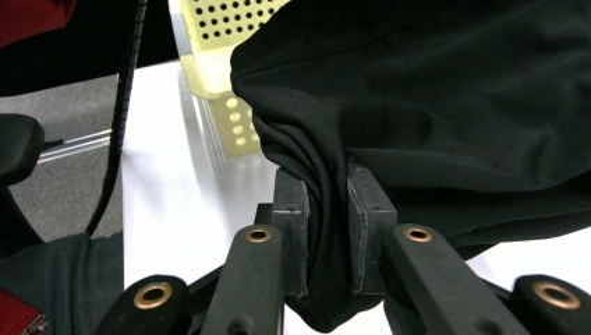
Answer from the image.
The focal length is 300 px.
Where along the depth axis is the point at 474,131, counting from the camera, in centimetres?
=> 14.0 cm.
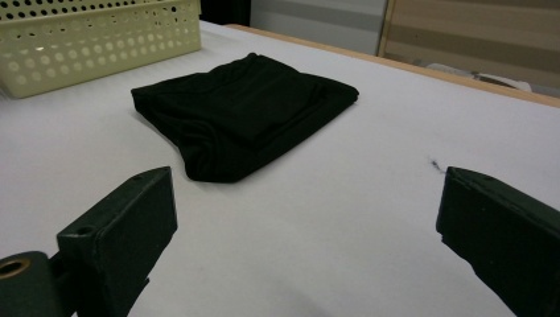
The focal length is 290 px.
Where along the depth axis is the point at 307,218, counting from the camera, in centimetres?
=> 19.1 cm.
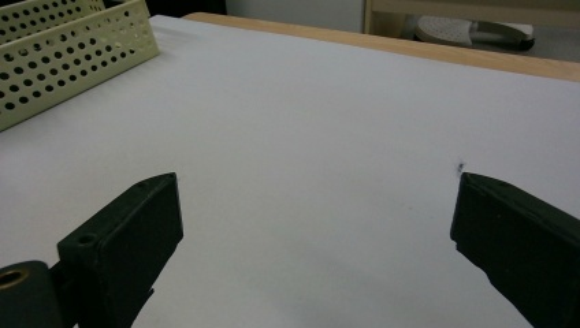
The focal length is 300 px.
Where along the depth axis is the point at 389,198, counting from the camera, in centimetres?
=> 21.7 cm.
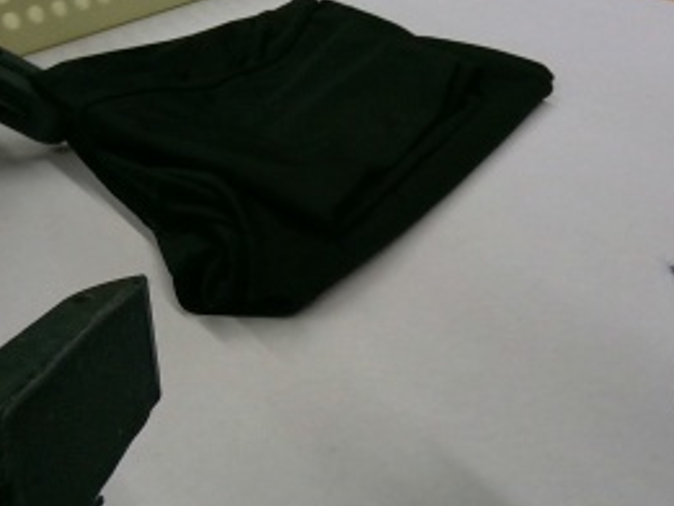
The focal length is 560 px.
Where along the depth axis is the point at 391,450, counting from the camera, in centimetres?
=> 14.7 cm.
